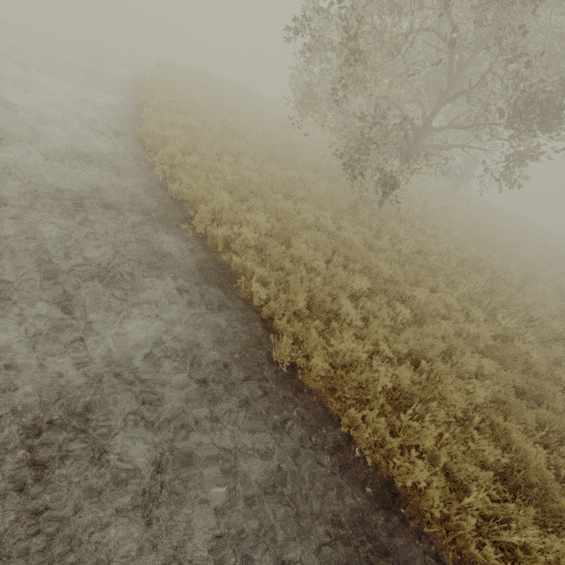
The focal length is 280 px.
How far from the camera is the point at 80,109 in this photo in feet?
30.6

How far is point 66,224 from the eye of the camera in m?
5.15

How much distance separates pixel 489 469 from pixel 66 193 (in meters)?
9.26

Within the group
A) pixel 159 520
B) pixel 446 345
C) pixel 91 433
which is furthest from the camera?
pixel 446 345

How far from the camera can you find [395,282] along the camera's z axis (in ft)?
25.2

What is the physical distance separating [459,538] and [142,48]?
34.2 metres

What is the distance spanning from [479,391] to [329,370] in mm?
2750

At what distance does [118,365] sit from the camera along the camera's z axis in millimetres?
3654

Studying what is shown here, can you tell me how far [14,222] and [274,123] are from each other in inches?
641

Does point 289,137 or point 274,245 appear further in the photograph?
point 289,137

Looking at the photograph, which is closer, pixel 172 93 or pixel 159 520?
pixel 159 520

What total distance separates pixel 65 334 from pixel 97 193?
12.4 feet

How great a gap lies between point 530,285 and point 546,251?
532 inches

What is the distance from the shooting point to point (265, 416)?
3.88 meters

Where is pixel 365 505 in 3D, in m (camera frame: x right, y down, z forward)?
(1.03, 2.76, 3.50)

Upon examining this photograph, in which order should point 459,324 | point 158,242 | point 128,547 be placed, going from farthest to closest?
point 459,324 → point 158,242 → point 128,547

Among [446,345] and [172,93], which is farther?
[172,93]

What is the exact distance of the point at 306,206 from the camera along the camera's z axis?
8.85 metres

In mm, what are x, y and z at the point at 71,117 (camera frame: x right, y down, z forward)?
(-6358, -4972, 8531)

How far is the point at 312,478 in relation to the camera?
3506 millimetres

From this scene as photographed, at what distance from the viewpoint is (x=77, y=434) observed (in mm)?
2977

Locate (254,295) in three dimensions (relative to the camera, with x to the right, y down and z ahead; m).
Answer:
(-0.52, 0.24, 5.26)
